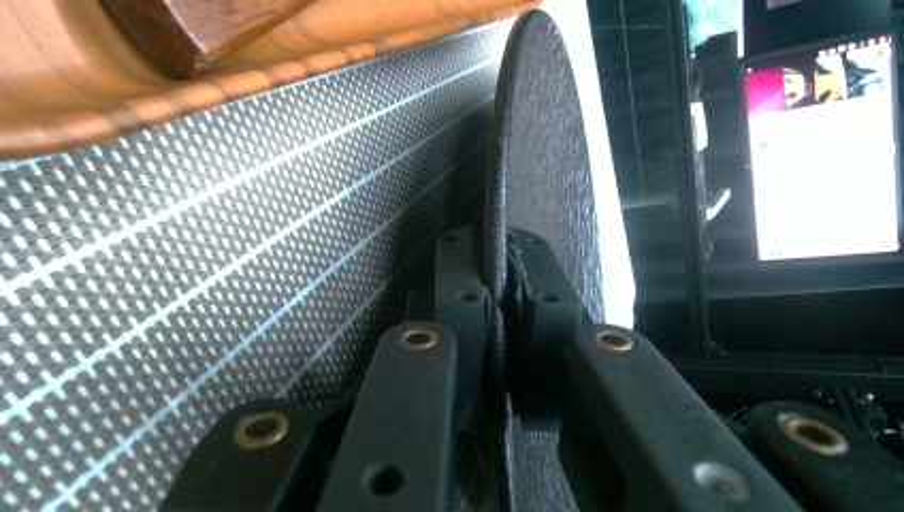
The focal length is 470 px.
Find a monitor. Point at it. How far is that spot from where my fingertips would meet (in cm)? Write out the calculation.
Where the fingertips would meet: at (487, 282), depth: about 11.2 cm
Monitor: at (819, 92), depth: about 137.6 cm
Ahead = object depth - fingertip depth = 137.6 - 11.2 = 126.4 cm
Right of the fingertips: about 109.5 cm
Down from the fingertips: about -49.4 cm
Straight-line distance = sqrt(ahead^2 + right^2 + down^2) = sqrt(126.4^2 + 109.5^2 + (-49.4)^2) = 174.4 cm
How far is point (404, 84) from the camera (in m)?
0.133
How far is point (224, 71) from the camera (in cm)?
7.1
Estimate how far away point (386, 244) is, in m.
0.121
